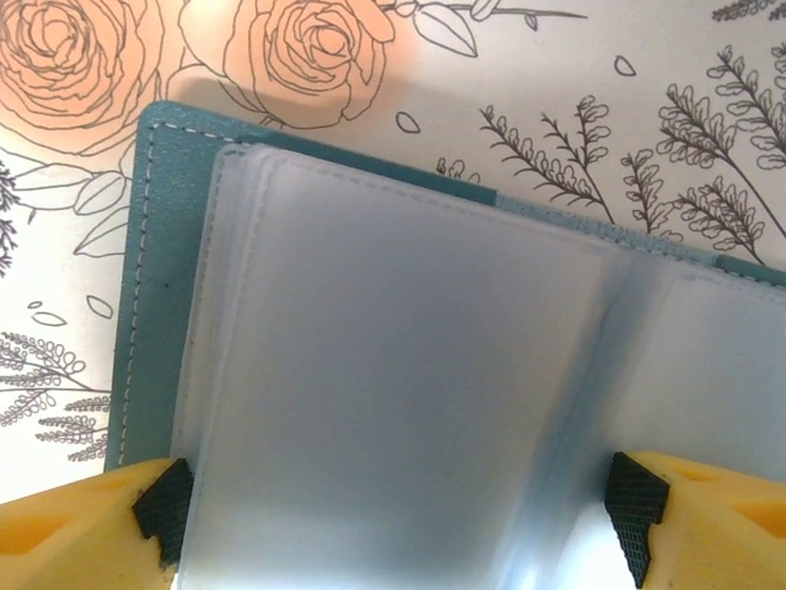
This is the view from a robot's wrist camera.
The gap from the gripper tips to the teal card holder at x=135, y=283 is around 2.4 in.
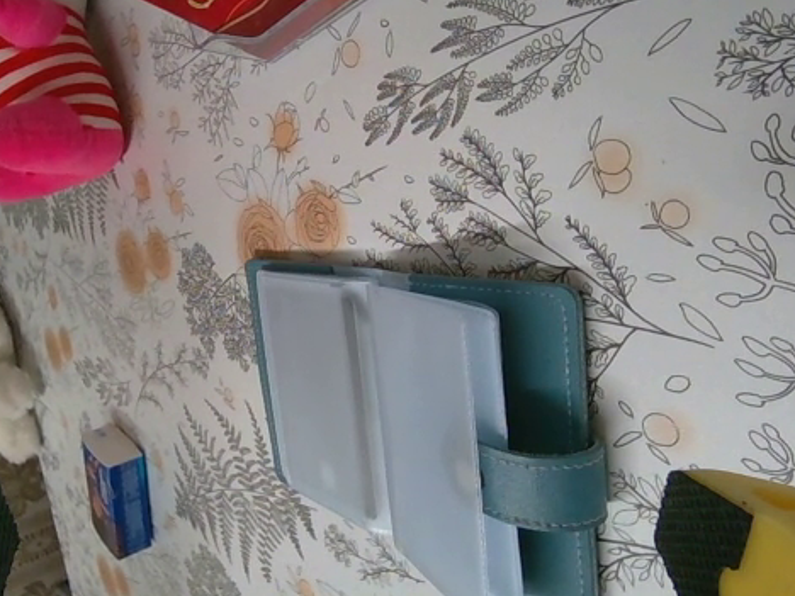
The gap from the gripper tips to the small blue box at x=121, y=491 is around 15.4 in.
